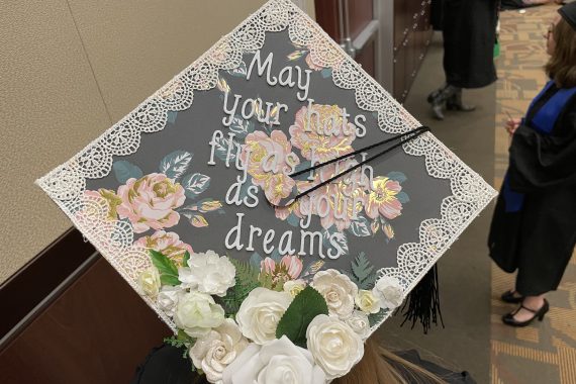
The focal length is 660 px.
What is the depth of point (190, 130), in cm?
51.6
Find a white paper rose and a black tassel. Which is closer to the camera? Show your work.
White paper rose: pixel (333, 345), depth ≈ 42.0 cm
Black tassel: pixel (423, 302), depth ≈ 58.4 cm
Depths: 42.0 < 58.4
Closer to the camera: white paper rose
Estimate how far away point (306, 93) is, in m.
0.54
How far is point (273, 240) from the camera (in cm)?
50.0
